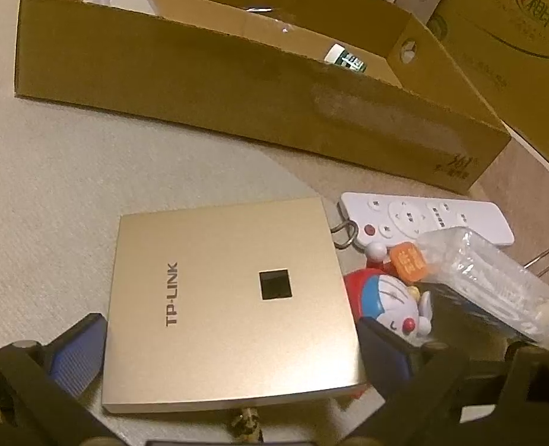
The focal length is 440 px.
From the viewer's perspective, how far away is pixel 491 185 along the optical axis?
1.256 ft

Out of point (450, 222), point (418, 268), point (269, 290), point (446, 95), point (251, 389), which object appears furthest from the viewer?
point (446, 95)

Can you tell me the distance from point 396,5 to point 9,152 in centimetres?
39.8

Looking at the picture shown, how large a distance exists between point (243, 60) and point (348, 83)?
6.3cm

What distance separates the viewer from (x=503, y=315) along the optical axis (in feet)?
0.673

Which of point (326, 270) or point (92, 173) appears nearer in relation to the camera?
point (326, 270)

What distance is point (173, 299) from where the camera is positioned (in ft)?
0.500

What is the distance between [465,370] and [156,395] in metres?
0.093

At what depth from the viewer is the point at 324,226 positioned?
17.3cm

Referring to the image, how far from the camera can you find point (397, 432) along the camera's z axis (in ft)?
0.219

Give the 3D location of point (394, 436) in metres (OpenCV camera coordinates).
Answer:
(0.021, 0.035, 0.065)

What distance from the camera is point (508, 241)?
0.962ft

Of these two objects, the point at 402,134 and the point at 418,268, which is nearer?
the point at 418,268

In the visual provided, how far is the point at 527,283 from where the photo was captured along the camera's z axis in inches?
8.53

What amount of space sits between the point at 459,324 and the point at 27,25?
291mm

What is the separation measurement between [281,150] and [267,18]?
211 millimetres

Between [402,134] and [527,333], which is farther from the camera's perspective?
[402,134]

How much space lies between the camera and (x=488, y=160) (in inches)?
12.34

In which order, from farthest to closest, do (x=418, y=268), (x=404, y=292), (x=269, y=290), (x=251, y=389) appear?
(x=418, y=268) > (x=404, y=292) > (x=269, y=290) > (x=251, y=389)

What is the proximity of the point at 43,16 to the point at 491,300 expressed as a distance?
0.879 ft

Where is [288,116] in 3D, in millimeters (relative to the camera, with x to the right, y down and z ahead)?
(9, -63, 258)

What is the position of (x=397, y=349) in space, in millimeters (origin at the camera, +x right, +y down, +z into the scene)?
(34, 35, 115)

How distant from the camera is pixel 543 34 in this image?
1.455 feet
